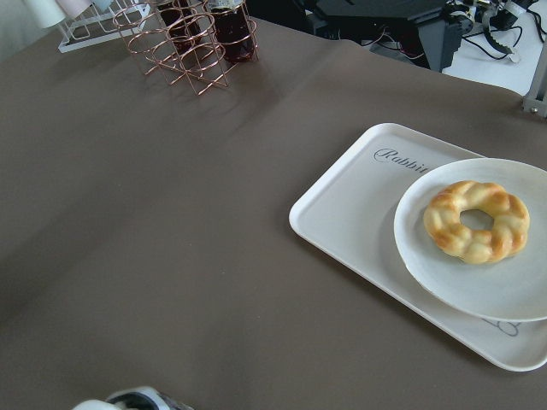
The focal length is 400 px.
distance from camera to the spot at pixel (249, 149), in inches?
24.4 in
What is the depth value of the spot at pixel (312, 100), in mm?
657 mm
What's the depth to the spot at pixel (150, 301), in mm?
492 mm
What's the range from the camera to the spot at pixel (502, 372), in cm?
35.8 cm
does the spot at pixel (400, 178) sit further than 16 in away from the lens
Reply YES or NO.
YES
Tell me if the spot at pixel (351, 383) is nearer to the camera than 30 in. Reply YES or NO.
YES
